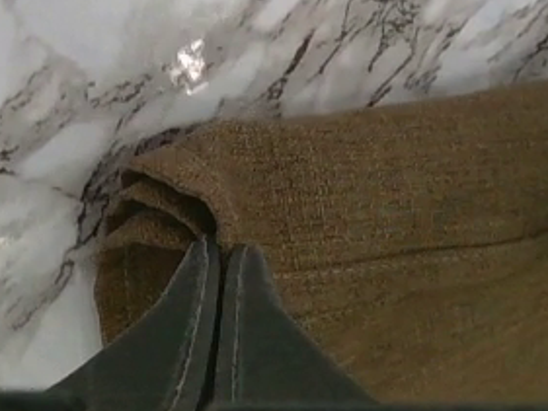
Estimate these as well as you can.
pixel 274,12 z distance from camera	191 mm.
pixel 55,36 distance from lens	168 mm.
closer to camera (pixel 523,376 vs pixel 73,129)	Pixel 73,129.
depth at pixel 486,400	262 mm.
